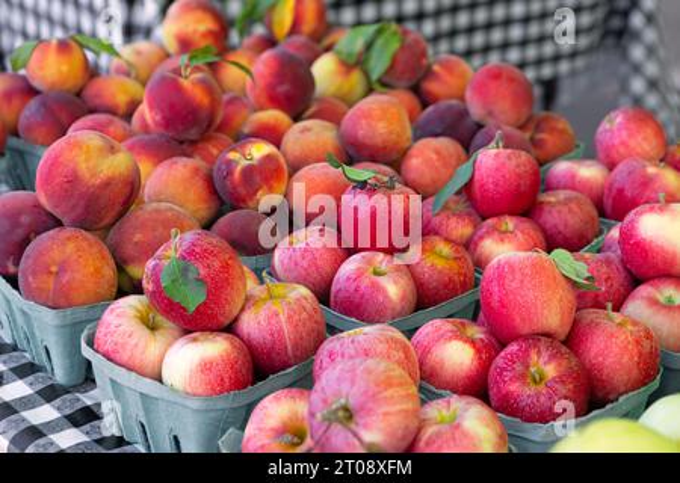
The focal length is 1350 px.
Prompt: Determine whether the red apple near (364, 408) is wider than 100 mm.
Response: nope

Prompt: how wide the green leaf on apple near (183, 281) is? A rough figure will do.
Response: approximately 26 mm

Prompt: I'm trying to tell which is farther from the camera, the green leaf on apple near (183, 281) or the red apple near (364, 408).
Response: the green leaf on apple

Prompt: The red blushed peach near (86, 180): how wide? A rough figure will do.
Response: approximately 75 mm

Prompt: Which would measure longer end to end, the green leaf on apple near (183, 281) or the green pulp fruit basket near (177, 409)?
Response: the green pulp fruit basket

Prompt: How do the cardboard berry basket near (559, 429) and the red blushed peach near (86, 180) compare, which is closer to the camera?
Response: the cardboard berry basket

